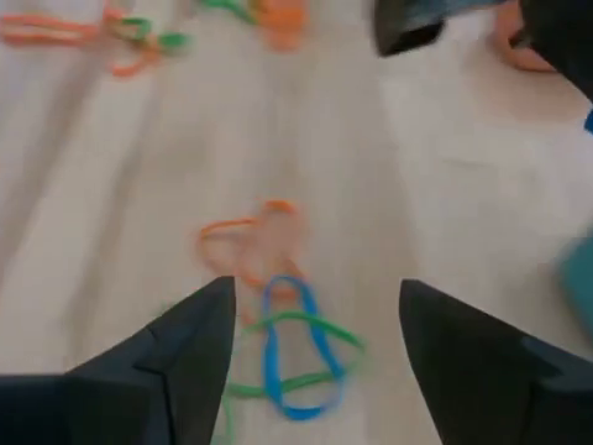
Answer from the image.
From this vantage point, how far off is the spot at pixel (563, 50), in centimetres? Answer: 15.0
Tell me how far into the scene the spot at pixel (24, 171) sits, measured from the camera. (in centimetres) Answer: 23.9
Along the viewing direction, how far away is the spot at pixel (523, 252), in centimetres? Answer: 27.8
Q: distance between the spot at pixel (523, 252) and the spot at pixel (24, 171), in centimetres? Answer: 33.0
